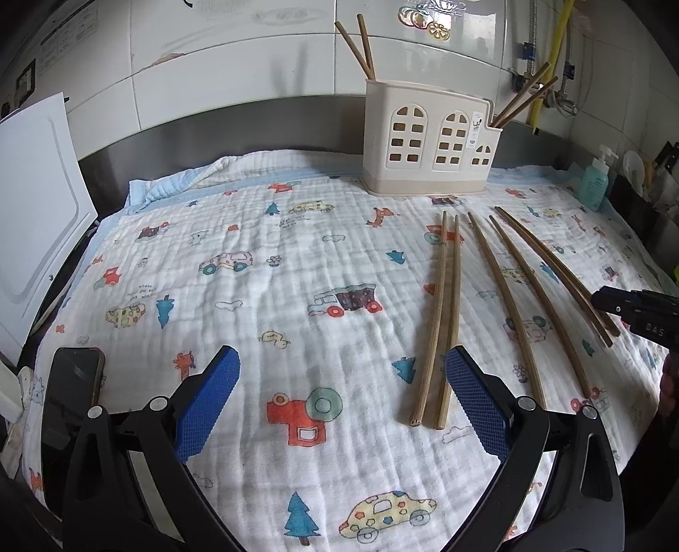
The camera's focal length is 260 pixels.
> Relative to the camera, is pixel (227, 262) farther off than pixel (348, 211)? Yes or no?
No
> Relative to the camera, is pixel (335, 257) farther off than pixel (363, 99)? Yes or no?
No
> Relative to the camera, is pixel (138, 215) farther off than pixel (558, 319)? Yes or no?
Yes
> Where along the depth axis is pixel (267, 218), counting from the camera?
27.3 cm or so.
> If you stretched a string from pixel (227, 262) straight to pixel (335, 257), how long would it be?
I'd say 9.9 cm.
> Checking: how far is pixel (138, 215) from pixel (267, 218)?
I get 22.0 cm.
